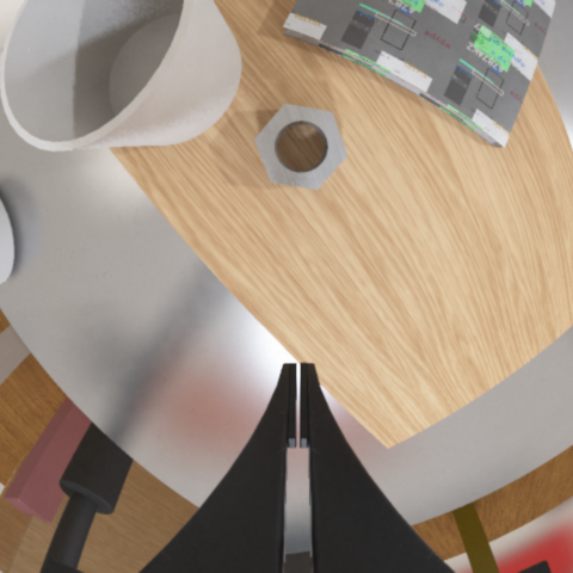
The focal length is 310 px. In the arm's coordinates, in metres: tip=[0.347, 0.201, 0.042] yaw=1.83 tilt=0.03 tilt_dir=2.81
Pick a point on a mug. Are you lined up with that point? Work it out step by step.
Mug: at (116, 71)
Where the gripper would land: (296, 275)
Error right in the picture ≈ -0.104 m
Error up in the picture ≈ 0.128 m
Picture right, in the arm's axes = (cos(yaw), sin(yaw)) = (cos(1.83), sin(1.83)) = (-0.256, 0.967)
Picture up, in the arm's axes = (-sin(yaw), cos(yaw)) = (-0.967, -0.256)
Move = error right * picture right + error up * picture up = -0.104 * (-0.256, 0.967) + 0.128 * (-0.967, -0.256) = (-0.097, -0.133) m
New position = tip + move = (0.347, 0.201) + (-0.097, -0.133) = (0.250, 0.068) m
Distance to move = sqrt((-0.097)^2 + (-0.133)^2) = 0.165 m
Lined up (within 0.02 m)? 0.165 >= 0.02, so no
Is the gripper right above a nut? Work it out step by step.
Nut: at (305, 116)
Where the gripper would land: (296, 275)
Error right in the picture ≈ 0.003 m
Error up in the picture ≈ 0.088 m
Picture right, in the arm's axes = (cos(yaw), sin(yaw)) = (cos(1.83), sin(1.83)) = (-0.256, 0.967)
Picture up, in the arm's axes = (-sin(yaw), cos(yaw)) = (-0.967, -0.256)
Move = error right * picture right + error up * picture up = 0.003 * (-0.256, 0.967) + 0.088 * (-0.967, -0.256) = (-0.086, -0.020) m
New position = tip + move = (0.347, 0.201) + (-0.086, -0.020) = (0.261, 0.181) m
Distance to move = sqrt((-0.086)^2 + (-0.020)^2) = 0.088 m
Lined up (within 0.02 m)? 0.088 >= 0.02, so no
